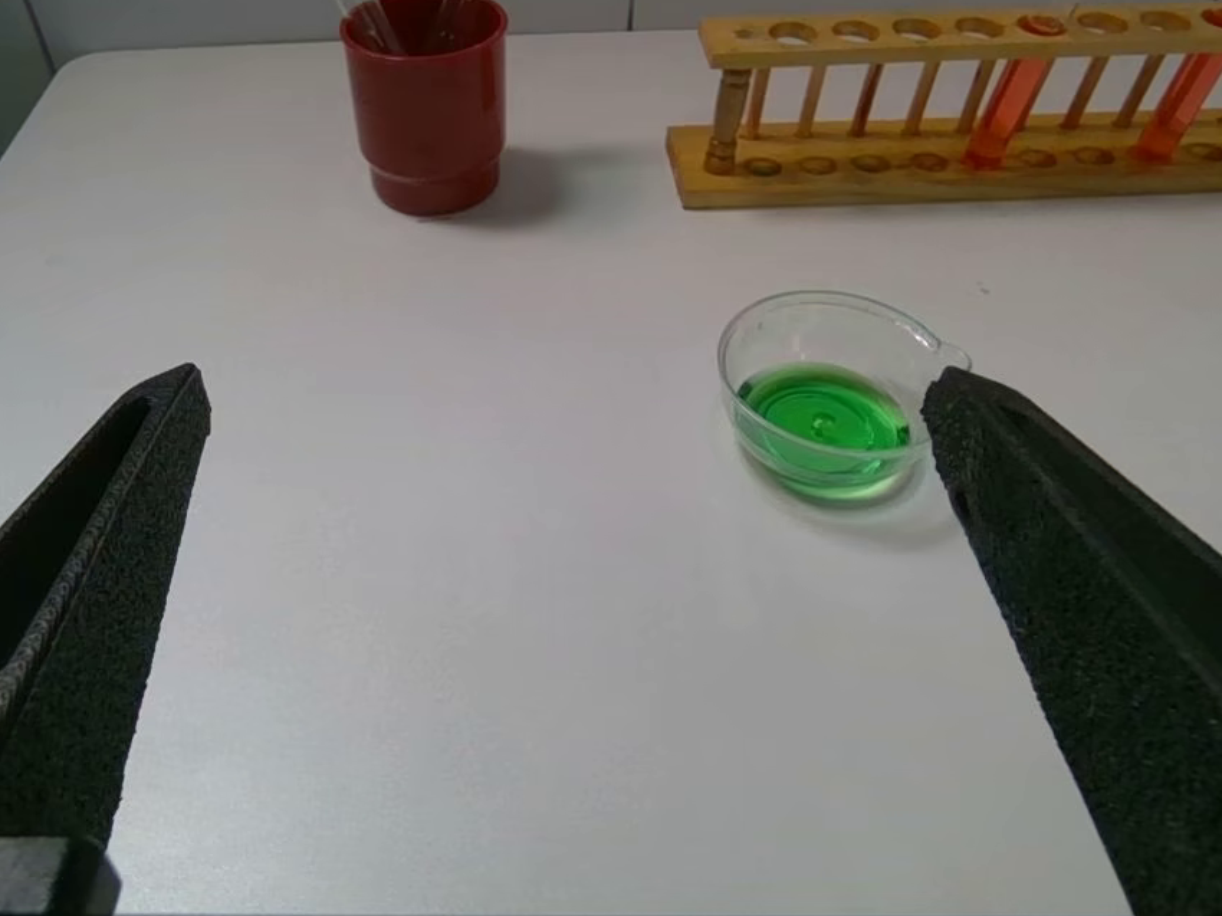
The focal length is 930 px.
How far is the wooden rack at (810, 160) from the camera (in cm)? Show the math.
Real size ≈ 9.2 cm
Opposite edges: (1041, 12), (1047, 195)
Size in the image = √((1047 - 1041)² + (195 - 12)²) = 183 px
Distance from the camera = focal length · real size / size in the image = 930 · 9.2 / 183 = 46.8 cm
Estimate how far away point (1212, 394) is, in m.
0.384
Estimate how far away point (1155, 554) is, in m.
0.088
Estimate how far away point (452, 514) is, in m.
0.357
